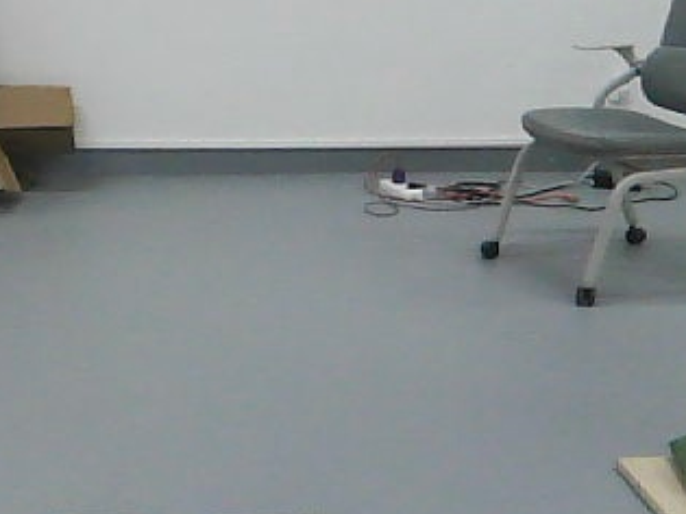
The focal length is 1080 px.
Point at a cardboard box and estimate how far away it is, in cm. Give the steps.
Position in the image: (29, 118)
Opposite edges: (7, 86), (7, 151)
Apparent size = 151 − 86 = 65 px
Real size ≈ 22.9 cm
Distance from the camera = focal length × real size / apparent size = 1080 × 22.9 / 65 = 380.5 cm
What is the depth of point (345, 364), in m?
2.472
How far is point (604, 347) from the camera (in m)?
2.575
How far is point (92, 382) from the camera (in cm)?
236.3
